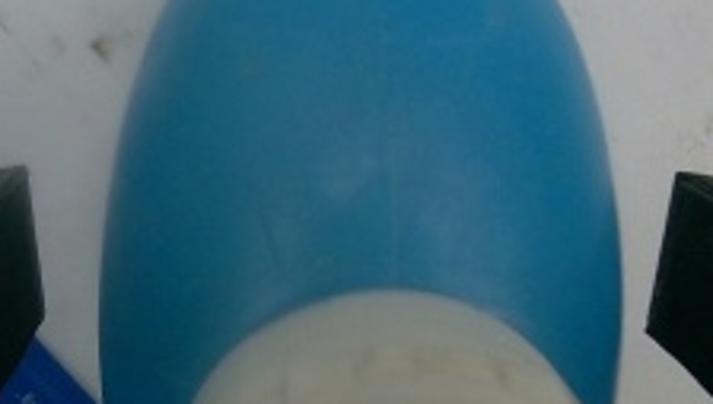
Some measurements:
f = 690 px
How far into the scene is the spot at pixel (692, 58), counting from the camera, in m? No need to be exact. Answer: 0.23
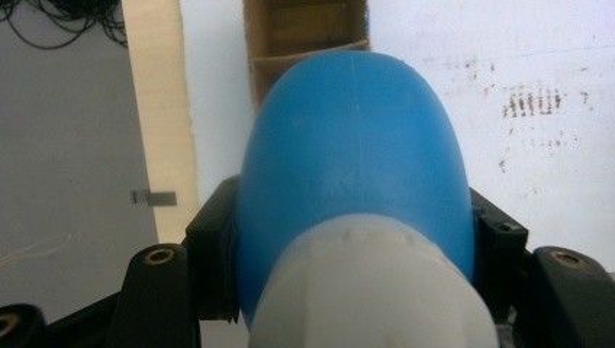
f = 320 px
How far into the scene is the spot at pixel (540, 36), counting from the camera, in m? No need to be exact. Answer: 0.39
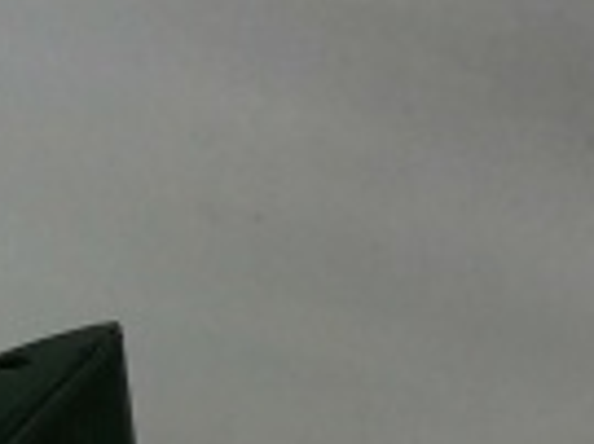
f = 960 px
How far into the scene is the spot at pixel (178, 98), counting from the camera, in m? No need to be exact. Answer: 0.17
